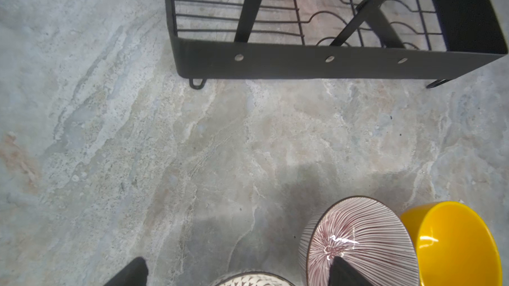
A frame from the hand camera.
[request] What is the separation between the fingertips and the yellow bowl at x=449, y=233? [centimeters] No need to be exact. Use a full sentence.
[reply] Measured from the fingertips, the yellow bowl at x=449, y=233 is 28 centimeters away.
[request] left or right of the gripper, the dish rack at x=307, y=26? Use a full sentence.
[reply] To center on the dish rack at x=307, y=26, the arm must translate right.
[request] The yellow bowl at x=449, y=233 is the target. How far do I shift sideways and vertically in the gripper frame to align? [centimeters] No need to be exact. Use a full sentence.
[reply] The sideways and vertical offset from the gripper's axis to the yellow bowl at x=449, y=233 is 25 centimeters right and 8 centimeters down.
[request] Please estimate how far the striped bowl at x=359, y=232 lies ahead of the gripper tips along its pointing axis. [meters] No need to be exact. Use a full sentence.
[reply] The gripper's remaining advance to be level with the striped bowl at x=359, y=232 is 0.09 meters.
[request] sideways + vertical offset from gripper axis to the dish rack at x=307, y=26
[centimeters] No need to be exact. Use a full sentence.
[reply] To line the gripper up with the dish rack at x=307, y=26 in its own frame, it should move 10 centimeters right and 12 centimeters up.
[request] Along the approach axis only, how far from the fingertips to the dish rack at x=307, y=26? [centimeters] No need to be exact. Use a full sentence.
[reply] The forward distance from the fingertips along the approach axis to the dish rack at x=307, y=26 is 25 centimeters.
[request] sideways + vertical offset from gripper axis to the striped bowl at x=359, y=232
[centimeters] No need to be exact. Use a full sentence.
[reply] The in-plane displacement from the gripper axis to the striped bowl at x=359, y=232 amounts to 13 centimeters right and 7 centimeters down.
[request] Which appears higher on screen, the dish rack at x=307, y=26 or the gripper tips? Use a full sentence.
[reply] The dish rack at x=307, y=26 is higher in the image.
